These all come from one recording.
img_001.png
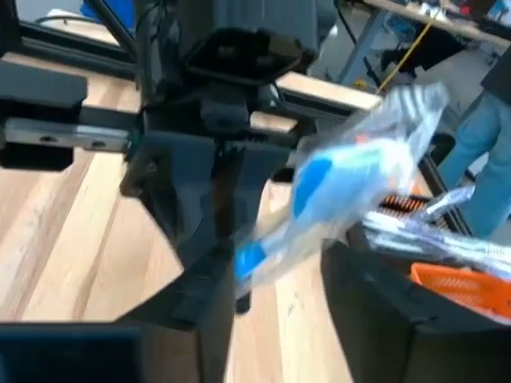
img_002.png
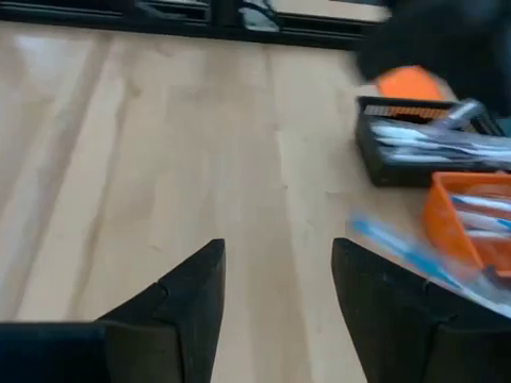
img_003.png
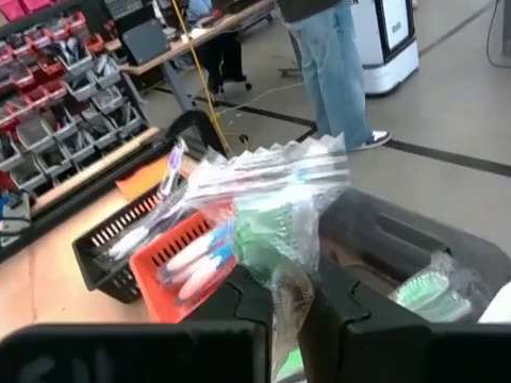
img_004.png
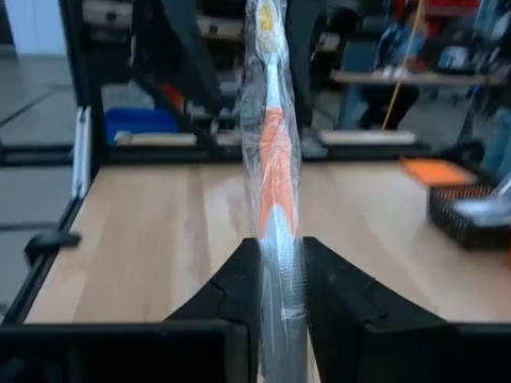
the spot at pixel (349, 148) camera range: 74.9 centimeters.
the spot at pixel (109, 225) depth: 46.7 centimeters.
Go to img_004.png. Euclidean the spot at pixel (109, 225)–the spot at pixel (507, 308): 49.2 centimeters.
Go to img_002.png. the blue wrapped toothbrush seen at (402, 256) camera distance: 35.5 centimeters.
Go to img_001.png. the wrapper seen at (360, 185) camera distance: 11.0 centimeters.
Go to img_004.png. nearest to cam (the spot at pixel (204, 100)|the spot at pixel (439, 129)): The spot at pixel (204, 100).
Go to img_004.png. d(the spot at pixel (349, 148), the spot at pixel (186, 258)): 47.2 centimeters.
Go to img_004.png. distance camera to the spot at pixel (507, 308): 38.2 centimeters.
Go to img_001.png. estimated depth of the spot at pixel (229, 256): 8.9 centimeters.
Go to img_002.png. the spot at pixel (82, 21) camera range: 51.5 centimeters.
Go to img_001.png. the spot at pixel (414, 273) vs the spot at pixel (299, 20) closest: The spot at pixel (299, 20).
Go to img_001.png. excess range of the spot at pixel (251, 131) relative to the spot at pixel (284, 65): 2.7 centimeters.
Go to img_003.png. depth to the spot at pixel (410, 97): 217.2 centimeters.
